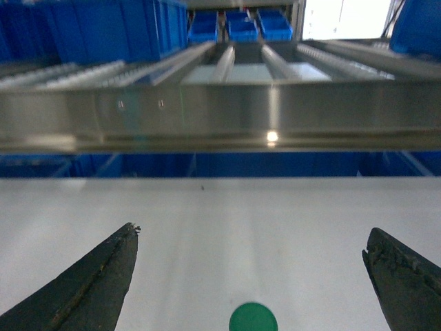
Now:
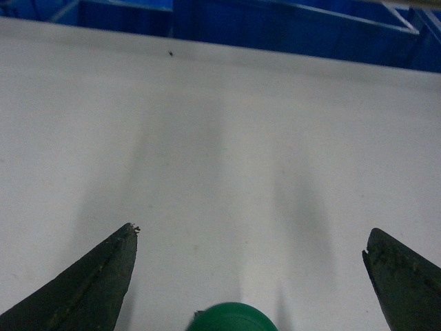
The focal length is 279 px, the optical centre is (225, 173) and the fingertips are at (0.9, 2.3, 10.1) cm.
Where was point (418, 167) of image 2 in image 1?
[359, 223]
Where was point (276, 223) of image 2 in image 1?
[274, 265]
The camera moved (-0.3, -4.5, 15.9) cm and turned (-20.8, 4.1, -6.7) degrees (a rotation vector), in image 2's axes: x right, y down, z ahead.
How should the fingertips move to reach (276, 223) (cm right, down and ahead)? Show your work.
In image 1: (274, 265)
Lens distortion: small
Corrected for the turn = (274, 265) rotated by (20.8, -4.1, 6.7) degrees = (247, 164)
Parallax in y = 164 − 223 = -59 px
Pixels from centre = 164 − 173 = -9 px
Depth = (focal length × move down − pixels from centre × move ahead) ÷ parallax = (279 × (-4.5) − (-9) × 15.9) ÷ (-59) = (-1255.5 − (-143.1)) ÷ (-59) = -1112.4 ÷ (-59) = 18.9 cm
Right of the camera = (x − centre x) × depth ÷ focal length = (276 − 225) × 18.9 ÷ 279 = 3.5 cm
Down from the camera = (y − centre y) × depth ÷ focal length = (223 − 173) × 18.9 ÷ 279 = 3.4 cm
From the fingertips = (right, down, depth) − fingertips = (3.5, 3.4, 18.9) − (0.9, 2.3, 10.1) = (2.6, 1.1, 8.8) cm
Between the fingers? no
